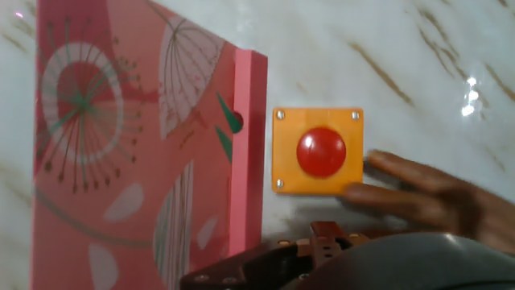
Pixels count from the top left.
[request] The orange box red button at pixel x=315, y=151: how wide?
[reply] approximately 0.078 metres
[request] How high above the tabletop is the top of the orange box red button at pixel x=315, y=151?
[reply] approximately 0.073 metres
